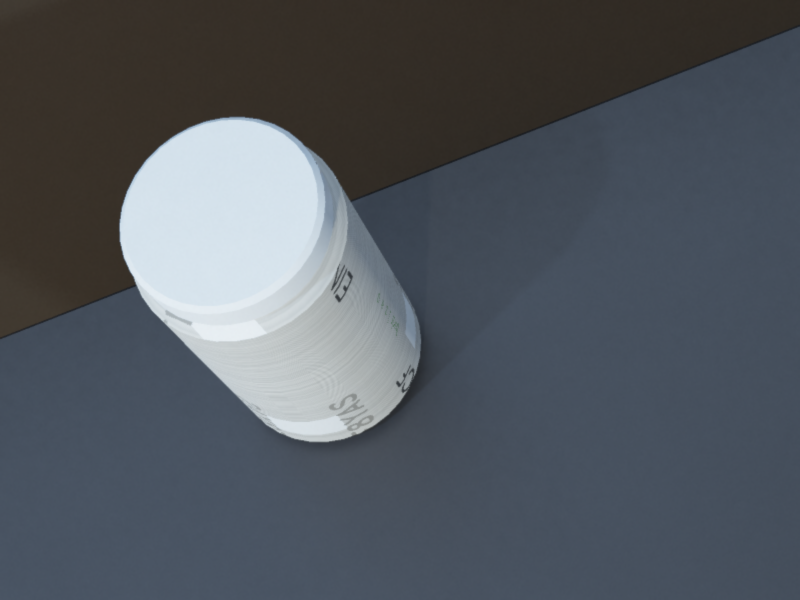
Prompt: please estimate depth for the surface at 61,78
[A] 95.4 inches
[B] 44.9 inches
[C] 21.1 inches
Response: [B]

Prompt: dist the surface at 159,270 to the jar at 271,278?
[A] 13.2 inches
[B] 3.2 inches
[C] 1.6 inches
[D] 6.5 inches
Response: [C]

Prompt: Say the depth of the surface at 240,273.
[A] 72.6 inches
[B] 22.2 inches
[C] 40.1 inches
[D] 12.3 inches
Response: [B]

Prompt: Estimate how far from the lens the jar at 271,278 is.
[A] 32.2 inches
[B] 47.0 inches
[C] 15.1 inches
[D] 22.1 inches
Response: [D]

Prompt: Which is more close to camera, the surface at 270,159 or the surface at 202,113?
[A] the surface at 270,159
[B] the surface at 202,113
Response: [A]

